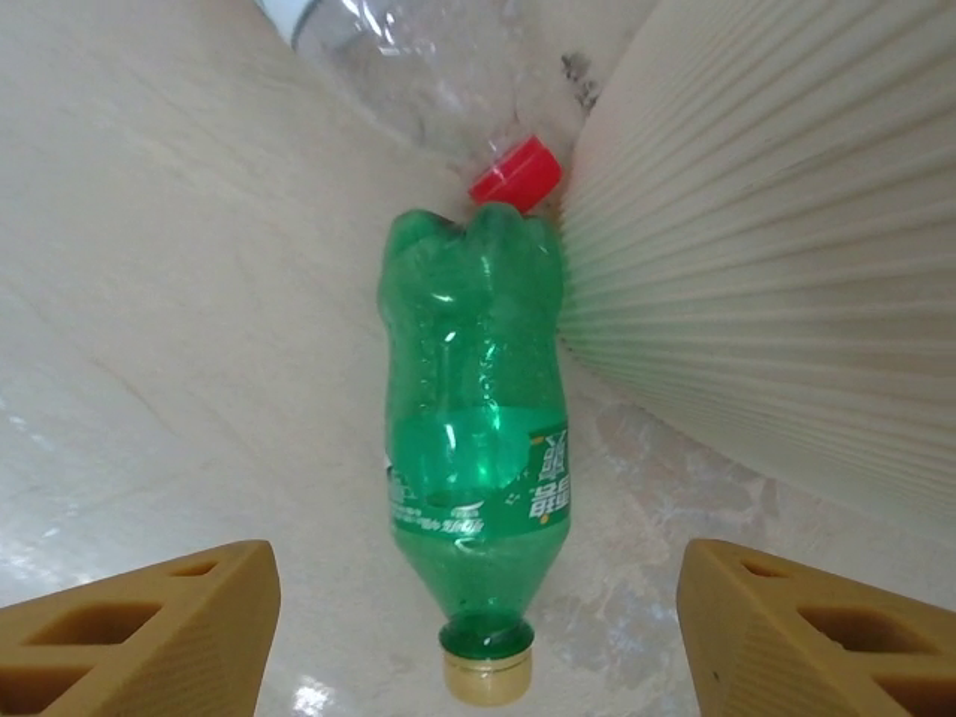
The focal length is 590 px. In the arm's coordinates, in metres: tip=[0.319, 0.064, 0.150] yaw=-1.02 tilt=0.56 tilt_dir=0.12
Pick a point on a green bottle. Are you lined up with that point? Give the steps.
Green bottle: pixel (477, 417)
Spot straight below the gripper: (407, 475)
Gap right in the image ≈ 0.019 m
Gap up in the image ≈ 0.018 m
Image right, in the arm's axes = (cos(yaw), sin(yaw)) = (cos(-1.02), sin(-1.02)) = (0.523, -0.852)
Image up, in the arm's axes = (-sin(yaw), cos(yaw)) = (0.852, 0.523)
Move = gap right × image right + gap up × image up = 0.019 × (0.523, -0.852) + 0.018 × (0.852, 0.523) = (0.025, -0.007) m
Target = tip + move = (0.319, 0.064) + (0.025, -0.007) = (0.344, 0.057) m
Distance to move = √(0.025² + (-0.007)²) = 0.026 m
Lined up (within 0.02 m)? 0.026 ≥ 0.02, so no
